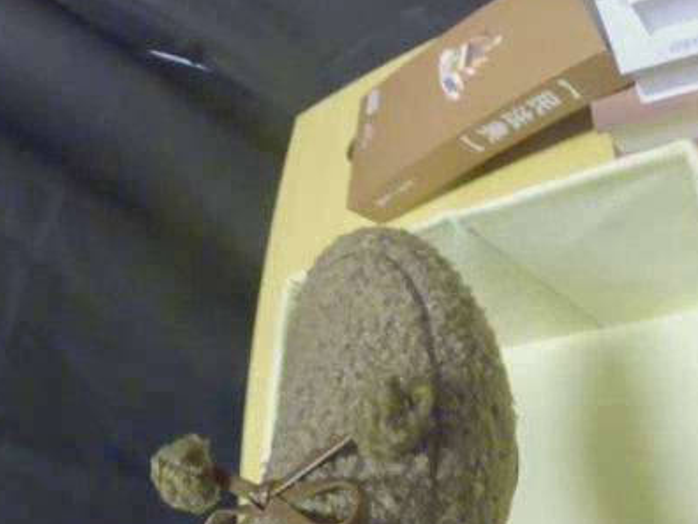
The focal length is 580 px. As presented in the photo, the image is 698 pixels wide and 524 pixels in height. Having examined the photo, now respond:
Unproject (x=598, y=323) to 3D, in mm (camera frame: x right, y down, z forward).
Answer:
(137, 36, 297)

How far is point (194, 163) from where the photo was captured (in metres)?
0.815

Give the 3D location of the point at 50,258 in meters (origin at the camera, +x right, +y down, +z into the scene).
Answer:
(-0.365, -0.025, 0.643)

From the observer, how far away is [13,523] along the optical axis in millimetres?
492

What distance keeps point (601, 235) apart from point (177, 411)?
0.597 metres

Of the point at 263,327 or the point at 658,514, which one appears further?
the point at 263,327

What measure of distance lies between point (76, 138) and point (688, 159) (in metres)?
0.742

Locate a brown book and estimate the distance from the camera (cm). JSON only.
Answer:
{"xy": [475, 90], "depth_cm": 42.6}

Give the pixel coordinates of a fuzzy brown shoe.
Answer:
(386, 434)

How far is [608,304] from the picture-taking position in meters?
0.272

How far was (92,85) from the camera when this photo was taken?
2.385ft

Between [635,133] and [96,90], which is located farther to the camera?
[96,90]

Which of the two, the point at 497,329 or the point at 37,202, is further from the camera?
the point at 37,202

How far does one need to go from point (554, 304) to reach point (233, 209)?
628 millimetres

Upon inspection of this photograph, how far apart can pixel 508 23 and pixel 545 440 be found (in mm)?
378

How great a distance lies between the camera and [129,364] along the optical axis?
0.659m

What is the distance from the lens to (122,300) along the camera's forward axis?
26.89 inches

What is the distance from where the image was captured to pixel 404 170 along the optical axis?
469 millimetres

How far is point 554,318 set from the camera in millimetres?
296
